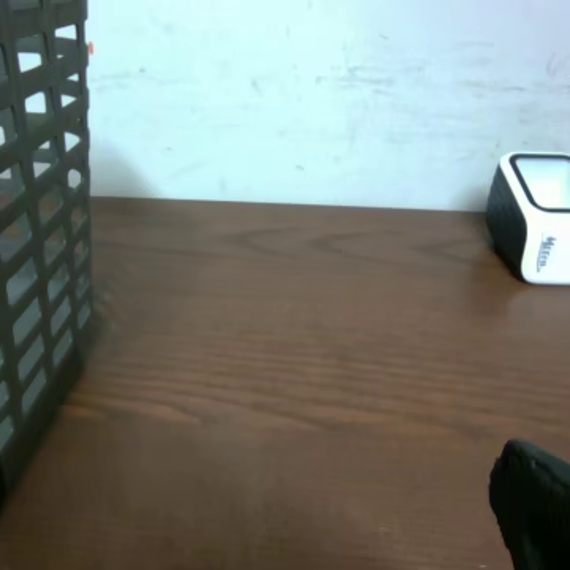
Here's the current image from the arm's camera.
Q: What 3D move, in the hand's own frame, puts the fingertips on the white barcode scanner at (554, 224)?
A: 26.5cm to the right / 7.2cm down / 34.6cm forward
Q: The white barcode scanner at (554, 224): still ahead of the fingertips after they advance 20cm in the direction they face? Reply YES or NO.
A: YES
